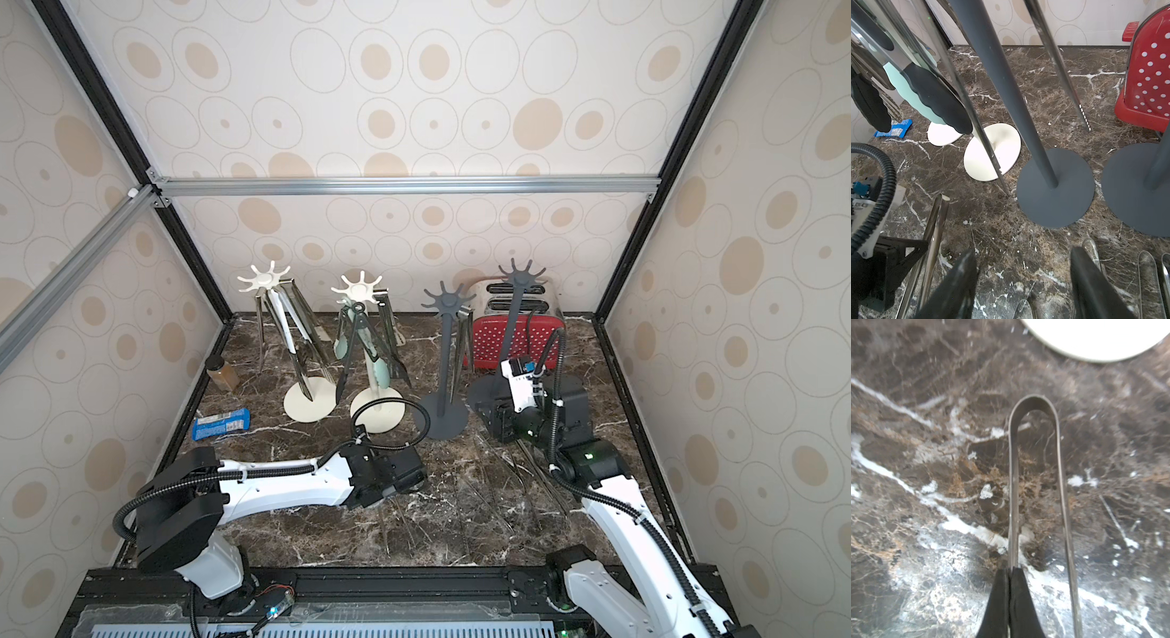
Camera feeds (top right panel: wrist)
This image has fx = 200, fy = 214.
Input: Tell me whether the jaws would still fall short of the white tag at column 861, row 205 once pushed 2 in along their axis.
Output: yes
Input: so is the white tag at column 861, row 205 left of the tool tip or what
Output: yes
